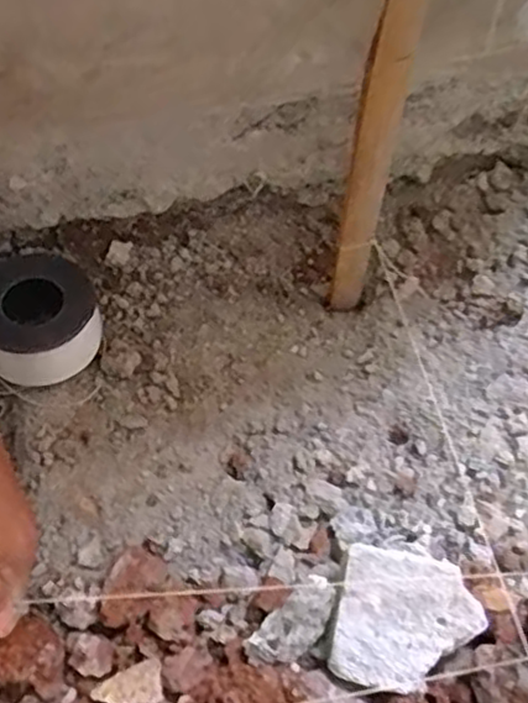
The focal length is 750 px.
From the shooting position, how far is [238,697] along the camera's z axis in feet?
1.310

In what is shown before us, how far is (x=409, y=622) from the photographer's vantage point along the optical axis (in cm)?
44.2

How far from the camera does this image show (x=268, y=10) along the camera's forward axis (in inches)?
17.25

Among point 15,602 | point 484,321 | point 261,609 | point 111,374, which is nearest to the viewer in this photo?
point 15,602

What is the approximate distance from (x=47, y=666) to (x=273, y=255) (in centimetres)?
34.1

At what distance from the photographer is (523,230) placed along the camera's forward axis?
60.1cm

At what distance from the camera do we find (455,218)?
24.32 inches

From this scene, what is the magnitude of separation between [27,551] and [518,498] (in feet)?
1.049

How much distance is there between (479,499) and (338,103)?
11.00 inches

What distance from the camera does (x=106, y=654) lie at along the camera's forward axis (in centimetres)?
44.9

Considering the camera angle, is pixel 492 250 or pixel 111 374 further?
pixel 492 250

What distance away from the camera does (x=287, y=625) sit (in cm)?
44.3

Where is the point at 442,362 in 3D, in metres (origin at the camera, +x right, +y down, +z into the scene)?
(0.127, 0.008, 0.574)

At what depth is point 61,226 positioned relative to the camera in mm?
563

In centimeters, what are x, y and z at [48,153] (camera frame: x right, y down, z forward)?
(-14.3, -13.2, 48.6)

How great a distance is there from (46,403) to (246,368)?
147 mm

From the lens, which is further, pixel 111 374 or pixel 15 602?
pixel 111 374

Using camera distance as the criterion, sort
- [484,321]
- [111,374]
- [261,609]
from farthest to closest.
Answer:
[484,321], [111,374], [261,609]

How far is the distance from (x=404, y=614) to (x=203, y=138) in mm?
325

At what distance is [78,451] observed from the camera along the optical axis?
19.60 inches

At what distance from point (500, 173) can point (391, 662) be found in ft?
1.215

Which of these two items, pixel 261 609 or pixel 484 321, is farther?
pixel 484 321

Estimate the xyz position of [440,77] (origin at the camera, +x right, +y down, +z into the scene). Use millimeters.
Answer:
(115, -183, 520)
